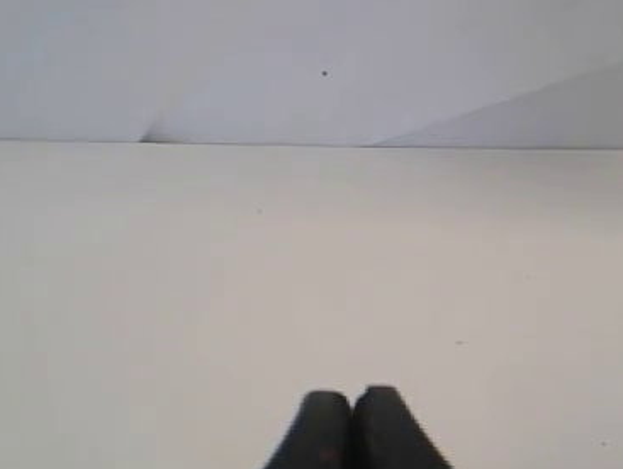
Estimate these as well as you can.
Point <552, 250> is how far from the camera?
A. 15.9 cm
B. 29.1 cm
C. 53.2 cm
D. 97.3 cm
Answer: C
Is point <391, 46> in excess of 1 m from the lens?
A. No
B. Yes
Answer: A
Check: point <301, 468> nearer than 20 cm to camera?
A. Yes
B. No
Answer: A
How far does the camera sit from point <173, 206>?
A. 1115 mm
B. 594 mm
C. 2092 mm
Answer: B
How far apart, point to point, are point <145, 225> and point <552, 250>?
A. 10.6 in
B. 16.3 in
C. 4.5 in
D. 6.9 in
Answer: A
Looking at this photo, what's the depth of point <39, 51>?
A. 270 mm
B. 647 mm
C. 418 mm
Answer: B
